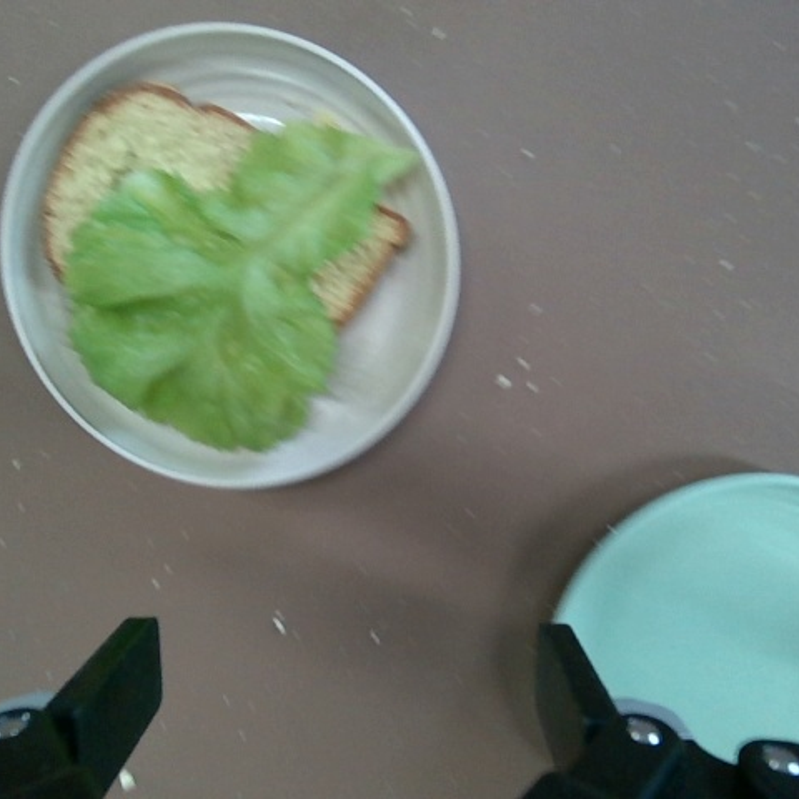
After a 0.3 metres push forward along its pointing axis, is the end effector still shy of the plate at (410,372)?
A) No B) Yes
A
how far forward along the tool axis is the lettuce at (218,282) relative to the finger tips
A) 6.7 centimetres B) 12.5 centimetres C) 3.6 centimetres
B
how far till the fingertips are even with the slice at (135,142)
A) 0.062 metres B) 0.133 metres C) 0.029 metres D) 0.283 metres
B
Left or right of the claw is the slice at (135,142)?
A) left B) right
A
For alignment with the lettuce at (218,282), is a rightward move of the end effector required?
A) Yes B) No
B
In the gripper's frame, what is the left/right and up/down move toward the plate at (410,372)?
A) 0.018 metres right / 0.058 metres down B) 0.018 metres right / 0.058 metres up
B
